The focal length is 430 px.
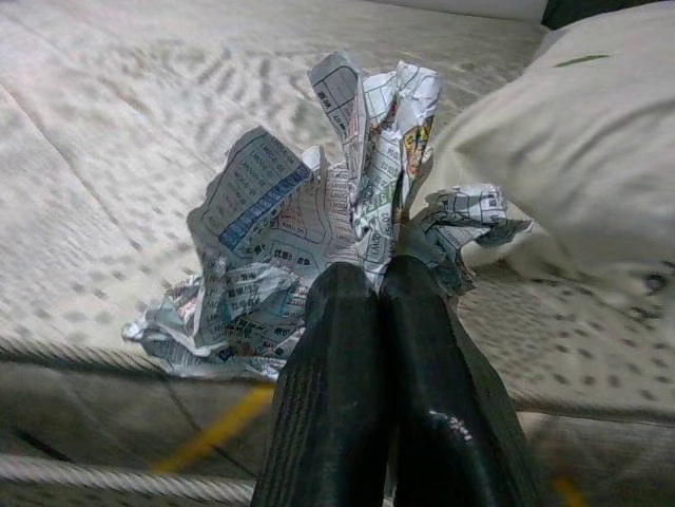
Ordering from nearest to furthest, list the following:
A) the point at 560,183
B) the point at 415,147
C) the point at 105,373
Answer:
the point at 415,147
the point at 105,373
the point at 560,183

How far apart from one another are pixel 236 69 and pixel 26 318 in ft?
1.534

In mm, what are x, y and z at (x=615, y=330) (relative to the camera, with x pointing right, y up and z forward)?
(182, -52, 281)

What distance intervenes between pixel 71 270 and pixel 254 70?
17.14 inches

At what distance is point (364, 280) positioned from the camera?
0.290 ft

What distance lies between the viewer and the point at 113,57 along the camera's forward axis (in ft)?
1.911

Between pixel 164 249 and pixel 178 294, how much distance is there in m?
0.170

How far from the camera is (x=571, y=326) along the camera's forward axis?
0.277m

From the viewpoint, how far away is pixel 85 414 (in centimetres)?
22.2

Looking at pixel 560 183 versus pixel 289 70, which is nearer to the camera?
pixel 560 183

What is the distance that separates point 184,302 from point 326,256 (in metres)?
0.048

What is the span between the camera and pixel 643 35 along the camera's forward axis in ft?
1.125

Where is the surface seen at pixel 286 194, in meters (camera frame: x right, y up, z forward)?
(-0.013, 0.014, 0.109)

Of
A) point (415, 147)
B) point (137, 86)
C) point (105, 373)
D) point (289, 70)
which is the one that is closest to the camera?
point (415, 147)

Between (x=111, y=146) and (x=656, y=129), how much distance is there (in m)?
0.419

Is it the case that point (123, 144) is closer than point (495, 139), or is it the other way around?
point (495, 139)

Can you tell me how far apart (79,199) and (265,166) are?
272 millimetres

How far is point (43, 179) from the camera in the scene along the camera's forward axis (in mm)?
335

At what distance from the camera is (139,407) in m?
0.222

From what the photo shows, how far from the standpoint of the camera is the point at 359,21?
973 mm

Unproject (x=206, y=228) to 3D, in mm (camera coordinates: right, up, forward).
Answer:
(-36, 6, 117)

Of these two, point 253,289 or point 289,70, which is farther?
point 289,70

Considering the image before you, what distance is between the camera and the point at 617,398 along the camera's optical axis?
241 mm
